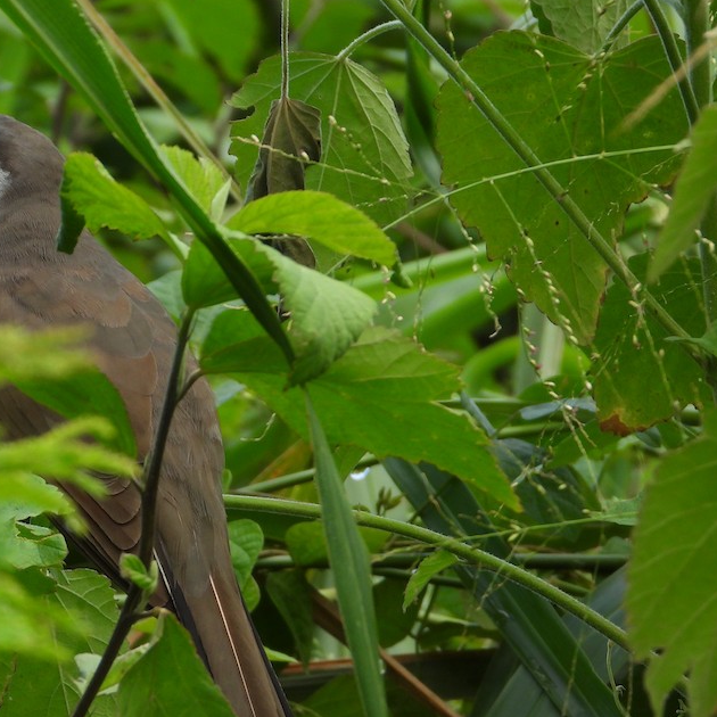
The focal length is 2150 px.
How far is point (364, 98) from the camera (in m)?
0.685
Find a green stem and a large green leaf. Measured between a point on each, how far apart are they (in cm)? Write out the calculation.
Green stem: pixel (499, 125), depth ≈ 60.2 cm
Large green leaf: pixel (570, 148), depth ≈ 65.2 cm
Difference across the image ≈ 3.0 cm
Depth difference = 65.2 - 60.2 = 5.0 cm
Distance = √(difference across the image² + depth difference²) = √(3.0² + 5.0²) = 5.8 cm
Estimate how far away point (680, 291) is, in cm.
66.4
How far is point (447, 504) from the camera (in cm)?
76.0
